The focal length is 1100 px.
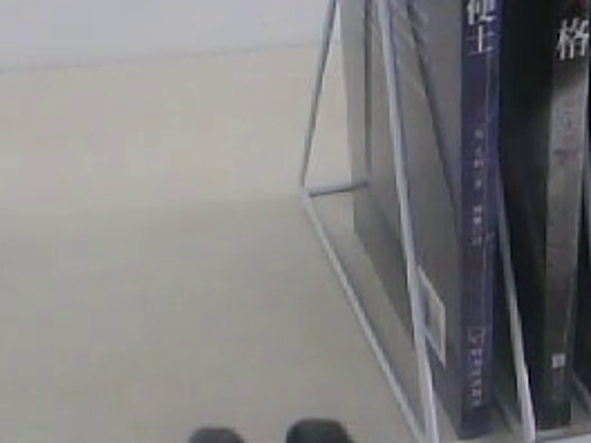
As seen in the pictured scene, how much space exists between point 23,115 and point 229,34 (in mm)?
139

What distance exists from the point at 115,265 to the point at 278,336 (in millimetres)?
93

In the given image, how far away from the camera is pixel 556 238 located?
370mm

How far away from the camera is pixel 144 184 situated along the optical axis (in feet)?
1.834

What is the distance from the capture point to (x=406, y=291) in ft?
1.432

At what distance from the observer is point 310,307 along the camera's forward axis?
0.466 metres

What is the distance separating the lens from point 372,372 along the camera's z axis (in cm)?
43.1

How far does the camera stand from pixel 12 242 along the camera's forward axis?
0.517 m

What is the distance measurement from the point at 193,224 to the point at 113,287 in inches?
2.34

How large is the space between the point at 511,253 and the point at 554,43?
0.254ft

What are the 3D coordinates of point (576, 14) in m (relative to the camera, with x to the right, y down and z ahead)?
(0.083, -0.061, 0.333)

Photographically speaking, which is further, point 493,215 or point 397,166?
point 397,166

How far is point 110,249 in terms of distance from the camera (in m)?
0.508

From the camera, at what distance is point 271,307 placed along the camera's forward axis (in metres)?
0.467

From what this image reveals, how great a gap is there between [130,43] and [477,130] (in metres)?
0.370

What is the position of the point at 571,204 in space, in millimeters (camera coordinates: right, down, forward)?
(91, -5, 367)

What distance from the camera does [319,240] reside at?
512mm

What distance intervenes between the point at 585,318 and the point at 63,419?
195 mm

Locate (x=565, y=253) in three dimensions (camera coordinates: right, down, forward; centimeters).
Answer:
(9.1, 1.1, 37.5)
